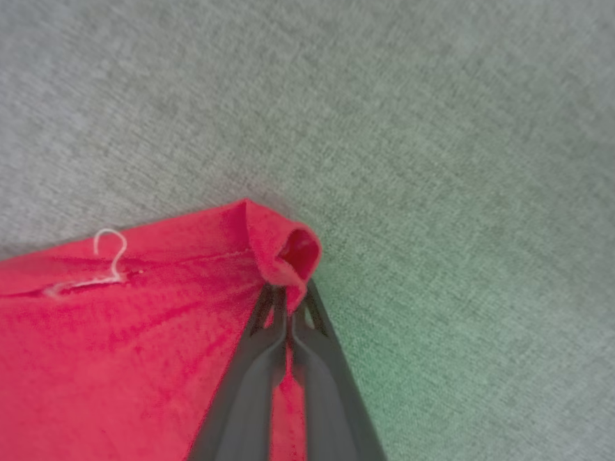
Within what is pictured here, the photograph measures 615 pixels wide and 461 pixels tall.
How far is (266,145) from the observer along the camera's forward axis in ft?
0.295

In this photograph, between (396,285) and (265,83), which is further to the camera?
(396,285)

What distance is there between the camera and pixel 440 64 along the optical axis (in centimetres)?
9.2

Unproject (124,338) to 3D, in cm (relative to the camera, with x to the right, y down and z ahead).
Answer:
(-5.5, 3.3, 10.0)

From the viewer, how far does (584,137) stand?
0.340 feet

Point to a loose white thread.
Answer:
(117, 276)

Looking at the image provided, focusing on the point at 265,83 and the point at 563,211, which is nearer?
the point at 265,83

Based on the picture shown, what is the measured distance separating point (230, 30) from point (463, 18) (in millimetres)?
61

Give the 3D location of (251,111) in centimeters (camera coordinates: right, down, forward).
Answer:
(-1.4, -3.1, 8.7)

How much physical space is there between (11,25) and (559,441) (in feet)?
0.737

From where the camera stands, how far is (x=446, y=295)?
110 millimetres

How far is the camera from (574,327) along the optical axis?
0.398 ft

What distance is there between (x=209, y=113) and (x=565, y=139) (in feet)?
0.334

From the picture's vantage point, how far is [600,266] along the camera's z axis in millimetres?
116

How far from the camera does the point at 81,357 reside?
100 millimetres

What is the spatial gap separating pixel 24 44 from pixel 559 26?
0.462ft

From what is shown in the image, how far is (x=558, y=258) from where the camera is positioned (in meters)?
0.112
